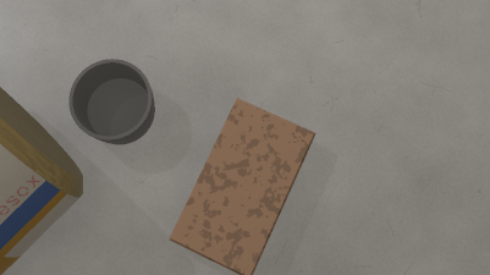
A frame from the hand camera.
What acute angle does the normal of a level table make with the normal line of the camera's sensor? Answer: 11°.
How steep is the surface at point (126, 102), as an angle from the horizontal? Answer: 0°.
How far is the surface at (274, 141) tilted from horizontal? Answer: 0°.
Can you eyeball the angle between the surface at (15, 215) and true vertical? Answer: 28°.
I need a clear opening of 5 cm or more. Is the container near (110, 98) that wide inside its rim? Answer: No.
